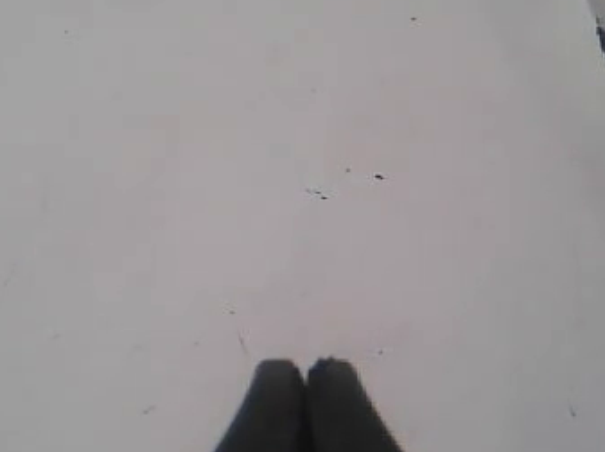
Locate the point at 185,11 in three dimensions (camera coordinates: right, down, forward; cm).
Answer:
(-5.6, -10.2, 41.6)

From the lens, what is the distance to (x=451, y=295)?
287mm

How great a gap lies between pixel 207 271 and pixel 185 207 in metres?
0.03

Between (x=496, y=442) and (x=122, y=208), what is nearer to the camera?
(x=496, y=442)

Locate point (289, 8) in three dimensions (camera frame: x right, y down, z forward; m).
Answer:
(-0.006, -0.102, 0.409)

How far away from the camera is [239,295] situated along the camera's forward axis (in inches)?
11.68

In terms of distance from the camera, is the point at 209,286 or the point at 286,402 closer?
the point at 286,402

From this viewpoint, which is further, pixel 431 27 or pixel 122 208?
pixel 431 27

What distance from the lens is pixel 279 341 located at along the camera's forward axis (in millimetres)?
282

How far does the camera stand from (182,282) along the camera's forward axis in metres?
0.30

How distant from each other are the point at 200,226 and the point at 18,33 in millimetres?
168

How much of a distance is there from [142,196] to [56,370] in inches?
3.07

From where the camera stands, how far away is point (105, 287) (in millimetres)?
305

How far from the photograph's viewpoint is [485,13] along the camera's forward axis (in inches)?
15.32

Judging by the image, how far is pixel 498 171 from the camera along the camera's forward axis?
1.057 ft

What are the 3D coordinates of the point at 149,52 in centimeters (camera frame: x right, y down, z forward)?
(-6.9, -7.9, 39.7)

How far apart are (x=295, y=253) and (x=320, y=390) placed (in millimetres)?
199

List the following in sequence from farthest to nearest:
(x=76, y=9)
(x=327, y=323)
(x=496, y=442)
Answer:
(x=76, y=9) → (x=327, y=323) → (x=496, y=442)

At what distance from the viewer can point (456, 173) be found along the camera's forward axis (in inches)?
12.77

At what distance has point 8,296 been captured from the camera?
1.009ft

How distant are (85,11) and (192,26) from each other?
59 mm

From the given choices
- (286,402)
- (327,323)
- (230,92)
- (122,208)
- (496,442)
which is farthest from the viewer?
(230,92)
